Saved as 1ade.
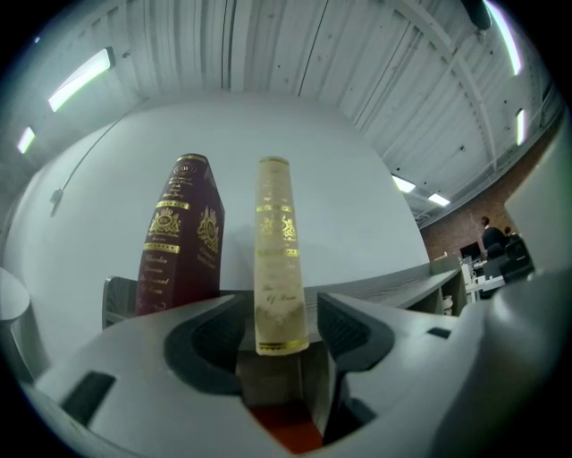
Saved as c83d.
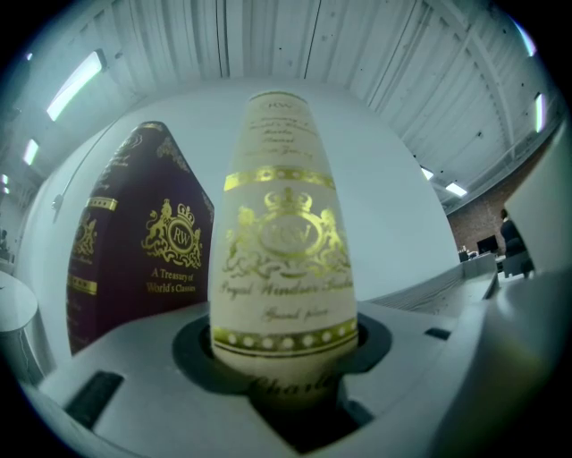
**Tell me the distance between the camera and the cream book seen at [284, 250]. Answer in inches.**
2.0 in

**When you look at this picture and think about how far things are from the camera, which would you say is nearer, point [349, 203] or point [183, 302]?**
point [183, 302]

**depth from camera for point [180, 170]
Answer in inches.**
4.4 in

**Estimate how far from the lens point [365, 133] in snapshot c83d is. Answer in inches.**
17.7 in

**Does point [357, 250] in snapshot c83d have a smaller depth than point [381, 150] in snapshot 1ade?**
yes

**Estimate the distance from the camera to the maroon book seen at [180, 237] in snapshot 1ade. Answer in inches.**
4.5 in

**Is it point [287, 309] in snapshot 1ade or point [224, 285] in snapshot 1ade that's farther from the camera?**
point [224, 285] in snapshot 1ade

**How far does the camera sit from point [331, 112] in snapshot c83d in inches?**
19.1 in

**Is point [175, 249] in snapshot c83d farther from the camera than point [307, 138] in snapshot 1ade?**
no

